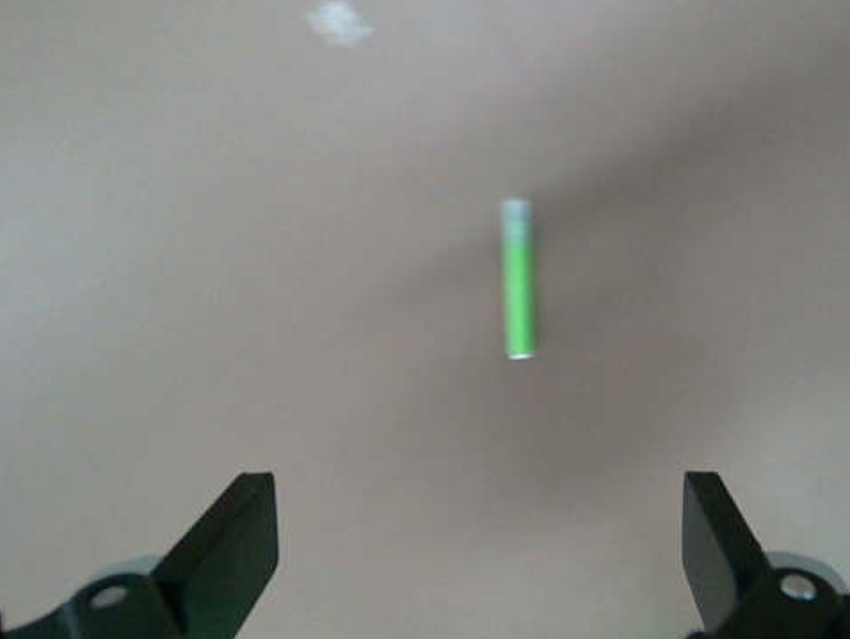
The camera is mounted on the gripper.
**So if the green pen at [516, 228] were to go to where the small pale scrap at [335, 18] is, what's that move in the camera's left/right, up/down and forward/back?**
Left 12.5 centimeters; up 14.6 centimeters; back 3.9 centimeters.

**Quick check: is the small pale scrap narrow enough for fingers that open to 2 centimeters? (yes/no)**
No.

